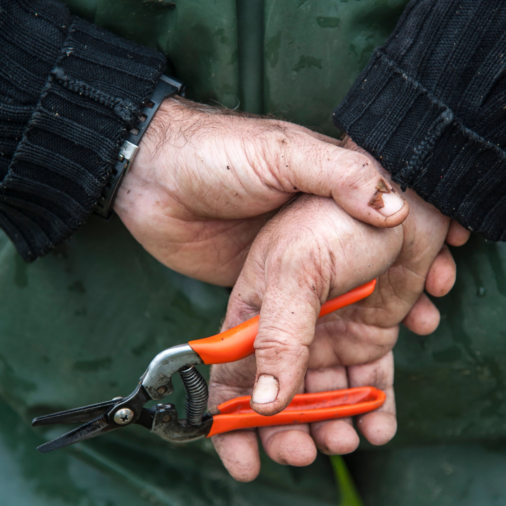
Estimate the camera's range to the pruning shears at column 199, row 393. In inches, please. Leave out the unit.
13.6

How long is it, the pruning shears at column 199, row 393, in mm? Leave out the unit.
171

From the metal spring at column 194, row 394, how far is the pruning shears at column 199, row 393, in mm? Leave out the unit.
2

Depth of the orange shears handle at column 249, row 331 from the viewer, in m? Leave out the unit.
0.334

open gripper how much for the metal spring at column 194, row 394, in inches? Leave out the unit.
0.4

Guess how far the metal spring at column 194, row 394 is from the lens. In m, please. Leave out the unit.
0.346

